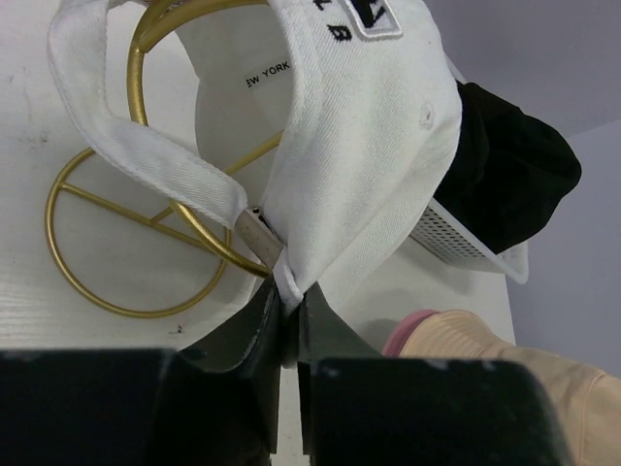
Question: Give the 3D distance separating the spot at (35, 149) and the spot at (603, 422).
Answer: 43.0 centimetres

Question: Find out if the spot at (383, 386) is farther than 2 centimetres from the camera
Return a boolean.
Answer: True

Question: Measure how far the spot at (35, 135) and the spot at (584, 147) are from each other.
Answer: 92.8 centimetres

